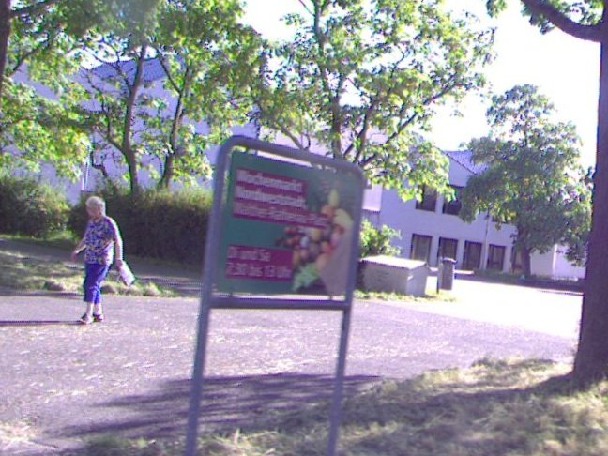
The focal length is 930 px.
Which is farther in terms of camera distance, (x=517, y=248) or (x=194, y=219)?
(x=517, y=248)

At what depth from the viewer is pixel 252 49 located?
66.2ft

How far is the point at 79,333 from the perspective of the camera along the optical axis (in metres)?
11.9

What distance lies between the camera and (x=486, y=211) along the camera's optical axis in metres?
58.9

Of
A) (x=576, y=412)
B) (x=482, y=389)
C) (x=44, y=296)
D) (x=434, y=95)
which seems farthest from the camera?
(x=434, y=95)

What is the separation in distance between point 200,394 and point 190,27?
1396 centimetres

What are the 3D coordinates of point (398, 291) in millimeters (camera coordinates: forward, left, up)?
(21478, -2193, -1396)

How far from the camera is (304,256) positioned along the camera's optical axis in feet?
15.2

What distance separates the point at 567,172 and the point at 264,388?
51.7m

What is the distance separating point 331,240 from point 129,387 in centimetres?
427

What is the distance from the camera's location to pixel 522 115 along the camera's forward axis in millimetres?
62611

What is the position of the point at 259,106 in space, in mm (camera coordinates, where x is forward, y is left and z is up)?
(23949, 968, 2870)

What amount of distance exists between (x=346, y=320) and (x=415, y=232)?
61.6 metres

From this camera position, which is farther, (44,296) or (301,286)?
(44,296)

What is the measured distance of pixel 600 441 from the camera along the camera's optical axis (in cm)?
657

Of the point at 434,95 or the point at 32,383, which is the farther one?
the point at 434,95

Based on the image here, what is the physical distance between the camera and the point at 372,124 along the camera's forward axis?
70.0ft

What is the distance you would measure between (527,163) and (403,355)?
157ft

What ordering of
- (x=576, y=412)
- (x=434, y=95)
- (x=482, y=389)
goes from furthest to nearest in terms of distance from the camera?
1. (x=434, y=95)
2. (x=482, y=389)
3. (x=576, y=412)

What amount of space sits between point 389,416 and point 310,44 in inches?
743

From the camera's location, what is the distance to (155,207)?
86.1ft

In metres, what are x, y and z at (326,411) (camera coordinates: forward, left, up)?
(7.32, -0.19, -1.37)

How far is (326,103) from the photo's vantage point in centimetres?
2018
